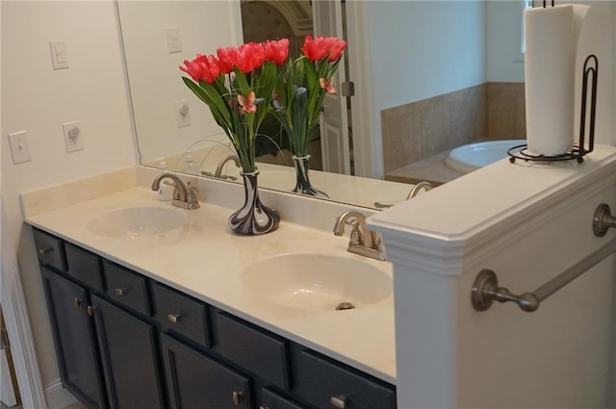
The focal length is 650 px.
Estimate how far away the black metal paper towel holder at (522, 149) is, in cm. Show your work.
Endpoints: (598, 60), (511, 163)
Physical size ≈ 27.5 cm
Apparent size = sqrt((598 - 511)^2 + (163 - 60)^2) = 135 px
Depth = focal length * physical size / apparent size = 650 * 27.5 / 135 = 132.4 cm
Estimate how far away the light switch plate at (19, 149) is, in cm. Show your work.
Endpoints: (16, 132), (22, 163)
Physical size ≈ 11.9 cm
Apparent size = sqrt((22 - 16)^2 + (163 - 132)^2) = 32 px
Depth = focal length * physical size / apparent size = 650 * 11.9 / 32 = 241.7 cm
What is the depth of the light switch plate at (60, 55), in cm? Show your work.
Endpoints: (57, 40), (61, 69)
Physical size ≈ 11.0 cm
Apparent size = sqrt((61 - 57)^2 + (69 - 40)^2) = 29 px
Depth = focal length * physical size / apparent size = 650 * 11.0 / 29 = 246.6 cm
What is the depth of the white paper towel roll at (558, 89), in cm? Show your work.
Endpoints: (554, 6), (554, 155)
Physical size ≈ 29.4 cm
Apparent size = 155 - 6 = 149 px
Depth = focal length * physical size / apparent size = 650 * 29.4 / 149 = 128.3 cm
